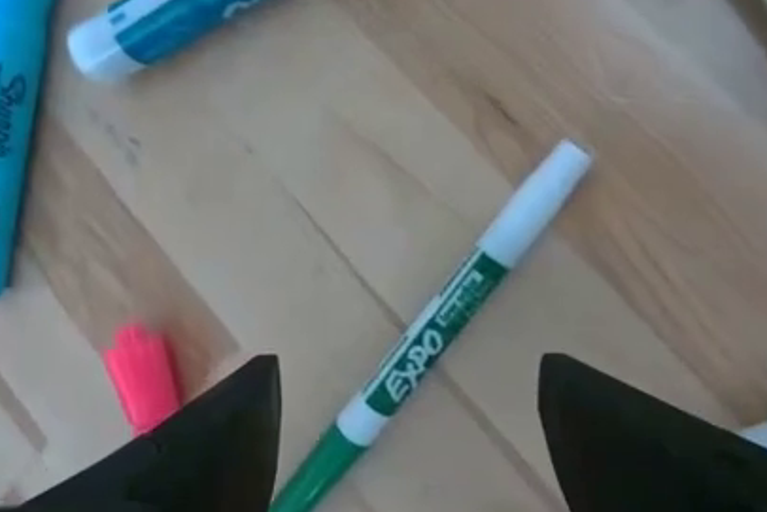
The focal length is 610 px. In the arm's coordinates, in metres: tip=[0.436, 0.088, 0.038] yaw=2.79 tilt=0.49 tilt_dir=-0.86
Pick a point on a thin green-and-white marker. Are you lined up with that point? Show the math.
Thin green-and-white marker: pixel (454, 312)
Going straight down, the gripper lands at: (467, 327)
Gap right in the image ≈ -0.004 m
Gap up in the image ≈ 0.004 m
Image right, in the arm's axes = (cos(yaw), sin(yaw)) = (cos(2.79), sin(2.79)) = (-0.939, 0.344)
Image up, in the arm's axes = (-sin(yaw), cos(yaw)) = (-0.344, -0.939)
Move = gap right × image right + gap up × image up = -0.004 × (-0.939, 0.344) + 0.004 × (-0.344, -0.939) = (0.002, -0.005) m
New position = tip + move = (0.436, 0.088) + (0.002, -0.005) = (0.438, 0.083) m
Length of the move = √(0.002² + (-0.005)²) = 0.005 m
Lined up (within 0.02 m)? 0.005 < 0.02, so yes
